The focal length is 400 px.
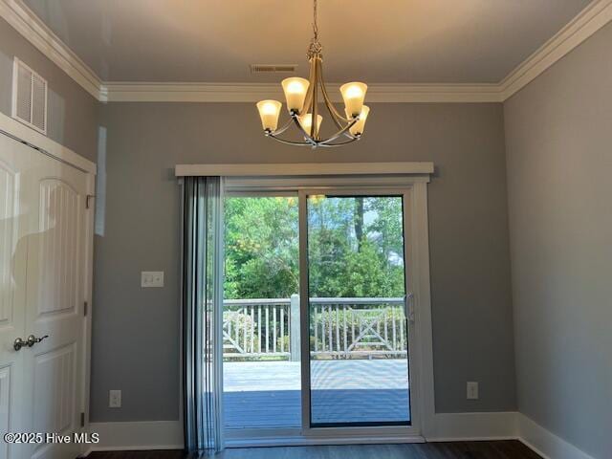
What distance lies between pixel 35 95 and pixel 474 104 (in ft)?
10.0

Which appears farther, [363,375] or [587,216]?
[363,375]

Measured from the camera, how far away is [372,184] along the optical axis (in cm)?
314

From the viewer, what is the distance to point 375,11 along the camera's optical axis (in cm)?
222

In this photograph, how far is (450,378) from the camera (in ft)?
10.0

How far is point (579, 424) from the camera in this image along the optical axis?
242cm

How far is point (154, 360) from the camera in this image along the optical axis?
298 centimetres

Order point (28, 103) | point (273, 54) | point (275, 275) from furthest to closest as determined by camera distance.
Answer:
point (275, 275) > point (273, 54) > point (28, 103)

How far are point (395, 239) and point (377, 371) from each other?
1.04 m

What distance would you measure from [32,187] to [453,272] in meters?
2.89

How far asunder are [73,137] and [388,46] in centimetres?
219

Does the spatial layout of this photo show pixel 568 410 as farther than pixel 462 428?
No

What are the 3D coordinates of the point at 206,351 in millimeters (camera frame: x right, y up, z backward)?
(-720, -879, -2900)

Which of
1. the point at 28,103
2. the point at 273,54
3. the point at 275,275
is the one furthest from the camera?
the point at 275,275

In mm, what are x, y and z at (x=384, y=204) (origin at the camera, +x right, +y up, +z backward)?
(629, 202, -3211)

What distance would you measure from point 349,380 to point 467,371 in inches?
35.3

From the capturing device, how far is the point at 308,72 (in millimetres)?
2891

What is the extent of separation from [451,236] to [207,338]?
6.58ft

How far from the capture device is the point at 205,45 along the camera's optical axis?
255 cm

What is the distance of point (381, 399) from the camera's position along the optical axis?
313 centimetres

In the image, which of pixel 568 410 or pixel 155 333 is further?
pixel 155 333

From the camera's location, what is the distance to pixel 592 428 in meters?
2.32

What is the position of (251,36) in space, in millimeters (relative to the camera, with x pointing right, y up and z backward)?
(-336, 1176, -2457)
